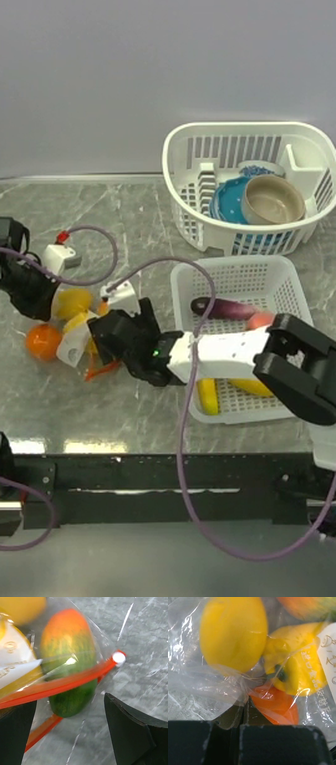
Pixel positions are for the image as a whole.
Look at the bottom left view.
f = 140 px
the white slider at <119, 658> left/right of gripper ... Right
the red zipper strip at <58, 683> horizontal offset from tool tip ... Left: 8mm
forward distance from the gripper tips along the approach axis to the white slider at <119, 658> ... 62mm
